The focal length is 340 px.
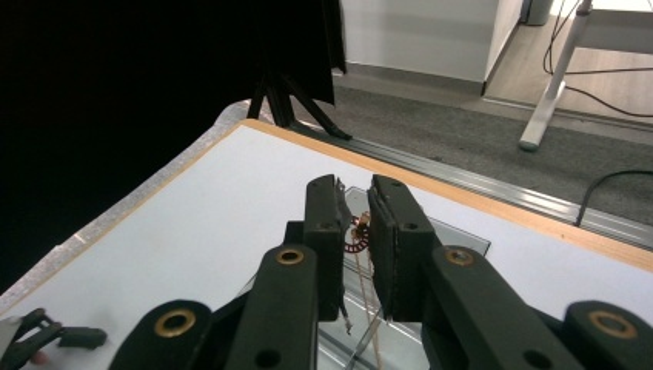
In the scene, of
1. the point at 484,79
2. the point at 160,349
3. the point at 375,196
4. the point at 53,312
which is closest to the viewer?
the point at 160,349

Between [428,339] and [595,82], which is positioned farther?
[595,82]

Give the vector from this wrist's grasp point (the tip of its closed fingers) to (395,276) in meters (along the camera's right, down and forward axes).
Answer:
(0.007, 0.015, -0.033)

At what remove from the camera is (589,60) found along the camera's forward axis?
1.70 meters

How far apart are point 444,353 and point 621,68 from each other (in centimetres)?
217.9

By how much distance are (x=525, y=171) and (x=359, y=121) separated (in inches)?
29.76

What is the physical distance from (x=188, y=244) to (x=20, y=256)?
105.3 cm

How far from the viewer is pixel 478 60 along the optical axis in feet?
4.97

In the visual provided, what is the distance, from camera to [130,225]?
478 millimetres

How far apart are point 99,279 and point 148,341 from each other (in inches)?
18.22

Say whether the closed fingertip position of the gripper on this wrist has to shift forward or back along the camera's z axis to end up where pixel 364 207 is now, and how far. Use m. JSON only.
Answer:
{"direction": "forward", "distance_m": 0.319}

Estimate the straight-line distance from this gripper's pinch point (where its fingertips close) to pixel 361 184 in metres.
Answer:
0.36

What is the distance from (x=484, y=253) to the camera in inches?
14.19

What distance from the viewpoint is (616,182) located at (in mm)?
1182

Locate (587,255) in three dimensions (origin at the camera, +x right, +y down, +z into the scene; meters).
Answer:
(0.275, 0.074, 0.350)

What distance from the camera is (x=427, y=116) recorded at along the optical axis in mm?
1595

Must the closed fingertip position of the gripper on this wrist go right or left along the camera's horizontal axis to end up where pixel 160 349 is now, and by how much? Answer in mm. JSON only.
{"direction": "left", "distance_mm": 34}

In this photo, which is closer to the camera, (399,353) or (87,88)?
(399,353)

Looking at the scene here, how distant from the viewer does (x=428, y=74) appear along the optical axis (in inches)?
66.33

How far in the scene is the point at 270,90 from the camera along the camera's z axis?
1.57 meters

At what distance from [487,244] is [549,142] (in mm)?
1262

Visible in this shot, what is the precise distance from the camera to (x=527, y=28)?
1996 mm

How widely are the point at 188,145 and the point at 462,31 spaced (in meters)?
1.31

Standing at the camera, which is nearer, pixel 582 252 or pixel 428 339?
pixel 428 339

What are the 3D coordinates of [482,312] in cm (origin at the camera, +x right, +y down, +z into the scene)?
(2.6, 2.1, 5.5)

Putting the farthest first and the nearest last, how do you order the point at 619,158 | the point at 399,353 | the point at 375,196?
the point at 619,158, the point at 399,353, the point at 375,196

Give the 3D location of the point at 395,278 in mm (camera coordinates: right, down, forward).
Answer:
(16, 22, 79)
